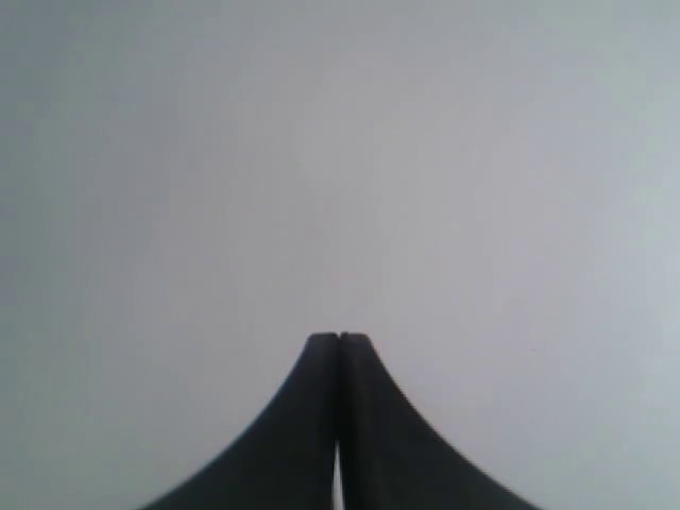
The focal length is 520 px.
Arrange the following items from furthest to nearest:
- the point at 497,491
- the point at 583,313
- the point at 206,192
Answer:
the point at 206,192, the point at 583,313, the point at 497,491

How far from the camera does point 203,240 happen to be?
0.359 metres

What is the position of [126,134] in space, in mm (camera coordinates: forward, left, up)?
(370, 148, 68)

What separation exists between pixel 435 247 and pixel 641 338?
0.138m

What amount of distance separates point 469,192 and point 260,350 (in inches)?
6.82

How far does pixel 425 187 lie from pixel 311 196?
7.6cm

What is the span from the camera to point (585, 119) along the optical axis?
34.4 centimetres

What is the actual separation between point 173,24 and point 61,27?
8.4 centimetres

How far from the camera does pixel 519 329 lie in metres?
0.334

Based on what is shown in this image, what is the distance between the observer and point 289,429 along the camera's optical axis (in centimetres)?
7.7

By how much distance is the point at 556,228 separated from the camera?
0.338 meters

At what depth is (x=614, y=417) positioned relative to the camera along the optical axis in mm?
326

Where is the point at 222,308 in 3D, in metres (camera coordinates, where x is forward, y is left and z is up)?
(0.355, 0.078, -0.052)

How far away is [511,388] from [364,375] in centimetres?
27.0

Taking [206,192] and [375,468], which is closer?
[375,468]

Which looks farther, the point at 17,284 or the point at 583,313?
the point at 17,284

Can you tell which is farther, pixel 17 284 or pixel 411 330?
pixel 17 284

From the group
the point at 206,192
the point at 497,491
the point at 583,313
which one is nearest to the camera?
the point at 497,491

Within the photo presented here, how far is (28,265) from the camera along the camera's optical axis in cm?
37.1

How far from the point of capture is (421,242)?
34.4cm

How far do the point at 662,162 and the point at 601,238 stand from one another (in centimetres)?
6.3

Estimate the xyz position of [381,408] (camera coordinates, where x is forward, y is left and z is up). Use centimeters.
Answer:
(8.4, -0.7, -2.8)

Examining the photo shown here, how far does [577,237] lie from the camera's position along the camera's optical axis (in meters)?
0.337
